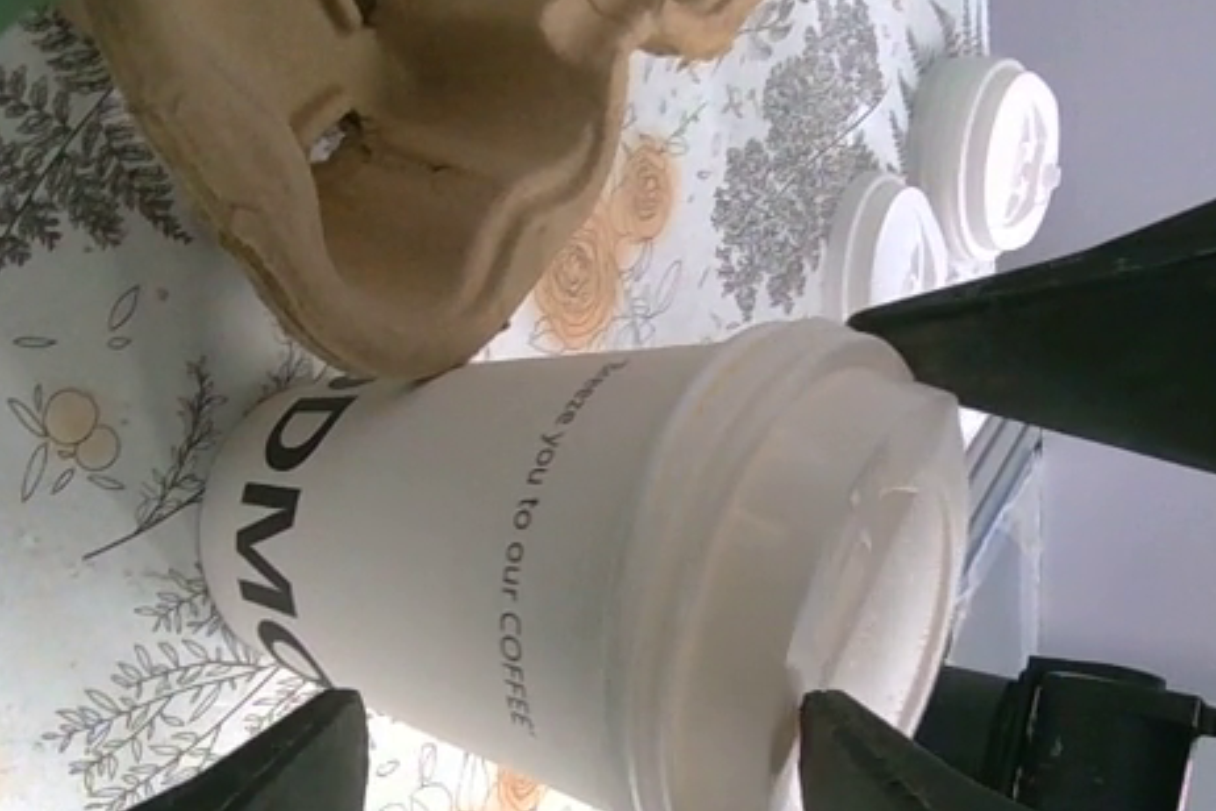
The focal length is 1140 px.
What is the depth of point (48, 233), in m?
0.188
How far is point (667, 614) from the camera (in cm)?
15.0
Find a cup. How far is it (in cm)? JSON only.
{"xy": [593, 549], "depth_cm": 15.8}
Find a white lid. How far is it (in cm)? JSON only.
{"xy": [988, 114], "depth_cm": 49.0}
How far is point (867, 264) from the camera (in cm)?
44.4
